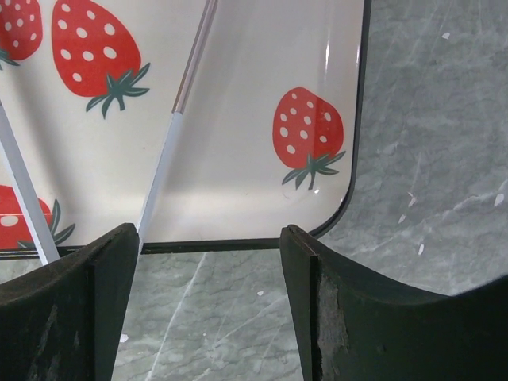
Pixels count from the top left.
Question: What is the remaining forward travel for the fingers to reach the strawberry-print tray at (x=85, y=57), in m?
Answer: approx. 0.098m

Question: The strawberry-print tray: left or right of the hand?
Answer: left

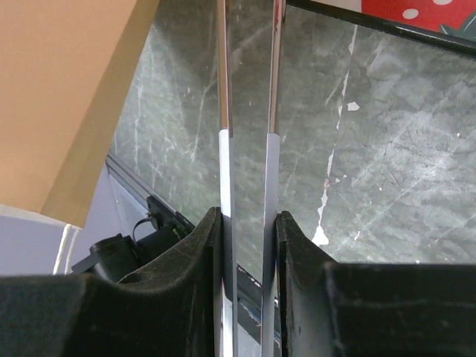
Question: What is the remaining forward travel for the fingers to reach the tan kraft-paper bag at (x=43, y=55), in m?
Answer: approx. 0.041m

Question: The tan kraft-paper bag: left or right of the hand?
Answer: left

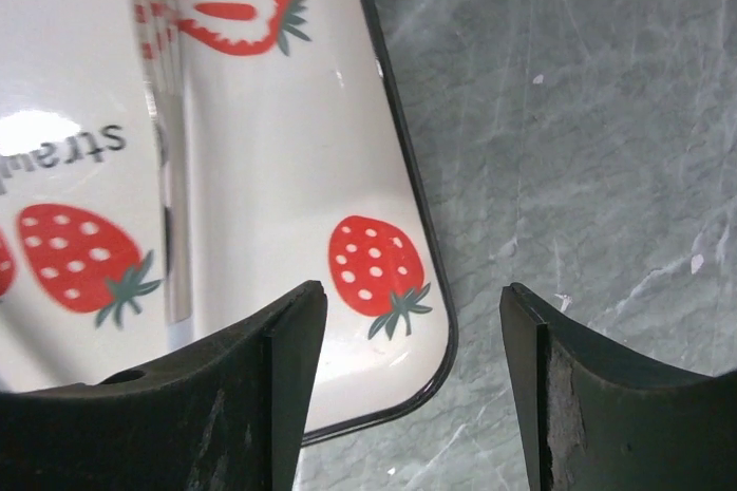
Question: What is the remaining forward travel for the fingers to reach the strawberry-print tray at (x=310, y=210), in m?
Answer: approx. 0.067m

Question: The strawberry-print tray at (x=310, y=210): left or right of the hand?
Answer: left

